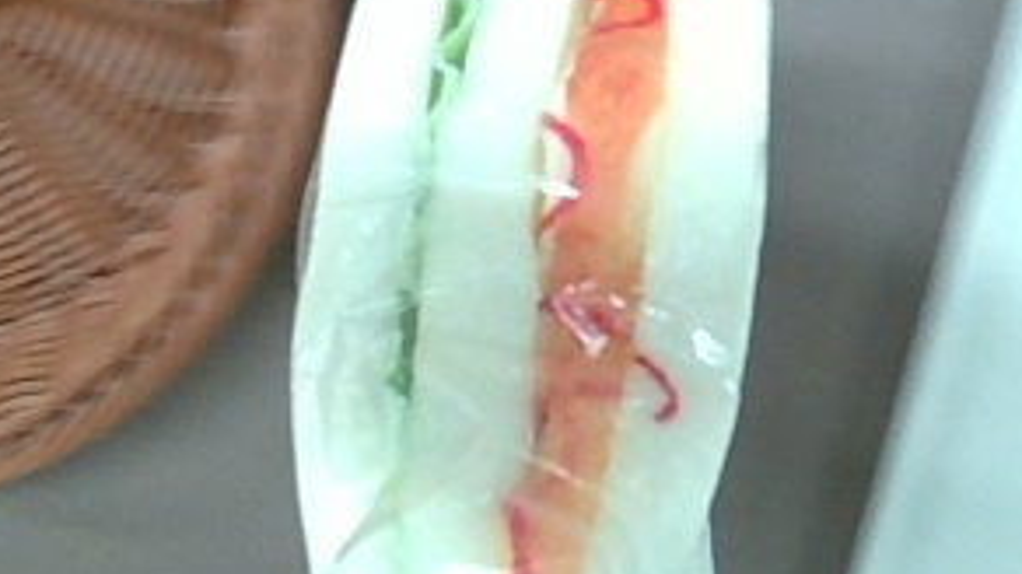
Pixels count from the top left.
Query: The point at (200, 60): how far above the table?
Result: 0.7 in.
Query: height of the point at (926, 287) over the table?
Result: 0.0 in.
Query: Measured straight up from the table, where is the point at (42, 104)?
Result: 0.6 in.
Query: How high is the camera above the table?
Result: 15.0 in.
